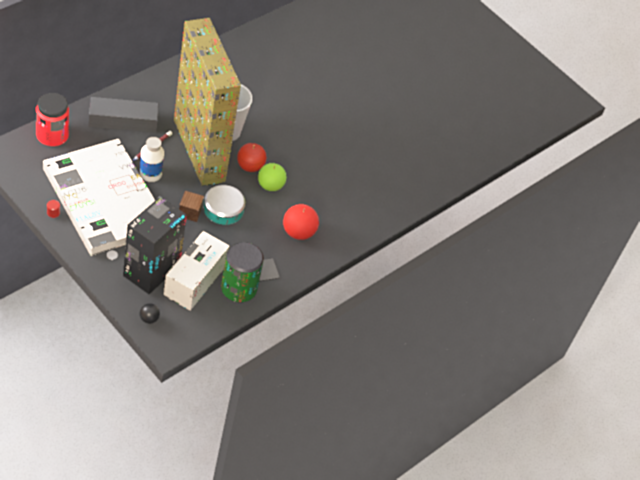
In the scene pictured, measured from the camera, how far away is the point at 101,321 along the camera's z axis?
11.864ft

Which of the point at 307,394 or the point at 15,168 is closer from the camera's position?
the point at 307,394

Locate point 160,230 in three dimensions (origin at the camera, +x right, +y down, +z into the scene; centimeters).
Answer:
(-30.4, -1.8, 255.2)

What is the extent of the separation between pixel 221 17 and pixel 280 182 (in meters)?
0.716

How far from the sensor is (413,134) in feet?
10.009

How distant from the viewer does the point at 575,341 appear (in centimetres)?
383.3

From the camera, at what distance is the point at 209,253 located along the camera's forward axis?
8.729 ft

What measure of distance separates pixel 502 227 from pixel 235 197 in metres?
0.569

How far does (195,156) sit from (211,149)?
0.098 m

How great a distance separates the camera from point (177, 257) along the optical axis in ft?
8.779

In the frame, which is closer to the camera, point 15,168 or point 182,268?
point 182,268

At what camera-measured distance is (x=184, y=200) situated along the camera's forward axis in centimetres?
277.2

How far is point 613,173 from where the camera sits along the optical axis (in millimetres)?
2879

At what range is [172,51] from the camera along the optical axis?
3.344 meters

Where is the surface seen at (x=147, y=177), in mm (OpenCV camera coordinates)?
(-365, -132, 2831)

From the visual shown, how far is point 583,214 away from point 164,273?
3.079 feet
